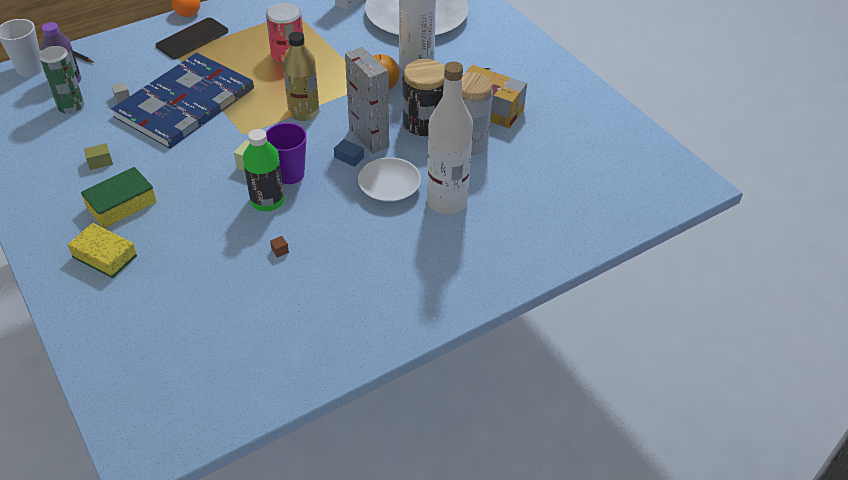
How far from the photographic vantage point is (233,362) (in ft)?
4.653

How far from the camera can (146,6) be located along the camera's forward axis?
217.3 centimetres

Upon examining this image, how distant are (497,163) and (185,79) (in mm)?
677

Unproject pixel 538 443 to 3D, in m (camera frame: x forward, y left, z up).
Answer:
(2.112, -0.269, -0.477)

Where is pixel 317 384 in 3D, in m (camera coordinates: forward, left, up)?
(1.393, 0.165, -0.224)

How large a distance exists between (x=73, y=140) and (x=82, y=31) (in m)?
0.477

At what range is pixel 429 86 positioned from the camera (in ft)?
5.585

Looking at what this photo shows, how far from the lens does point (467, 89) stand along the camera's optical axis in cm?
165.4

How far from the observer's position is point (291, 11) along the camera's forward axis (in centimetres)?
189.1

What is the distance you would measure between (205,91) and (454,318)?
0.754 meters

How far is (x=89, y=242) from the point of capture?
1.540 meters

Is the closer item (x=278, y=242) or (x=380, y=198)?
(x=278, y=242)

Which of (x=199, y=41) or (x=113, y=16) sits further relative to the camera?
(x=113, y=16)

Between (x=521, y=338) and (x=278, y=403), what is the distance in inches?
41.76

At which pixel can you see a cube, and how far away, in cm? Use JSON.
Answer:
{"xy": [279, 246], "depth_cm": 155.6}

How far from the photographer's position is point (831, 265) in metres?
2.507

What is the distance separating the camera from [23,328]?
2.314m

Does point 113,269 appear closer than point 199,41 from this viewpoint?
Yes
